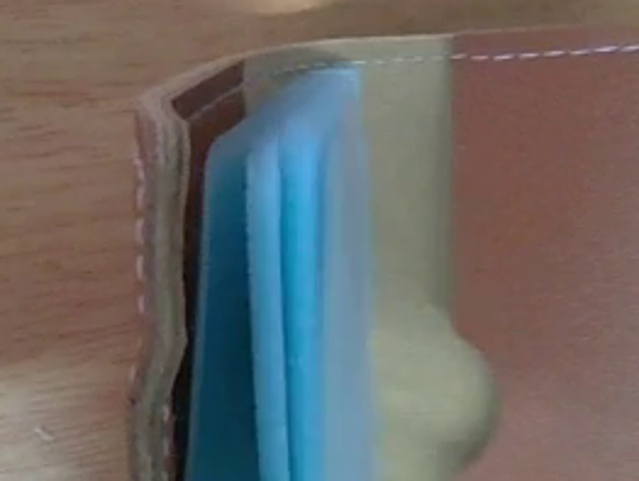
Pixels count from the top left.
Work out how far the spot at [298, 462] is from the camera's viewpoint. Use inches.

Maybe 4.3 in.

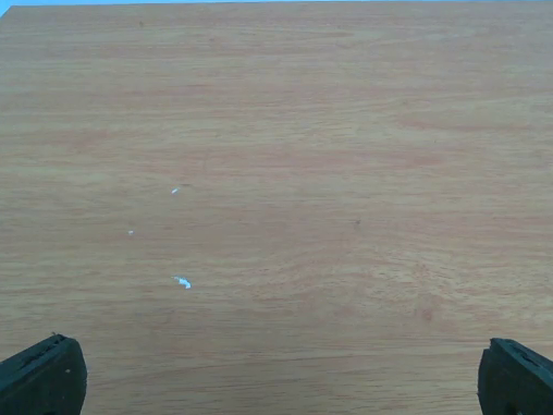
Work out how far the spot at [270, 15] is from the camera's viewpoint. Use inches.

Maybe 15.4 in.

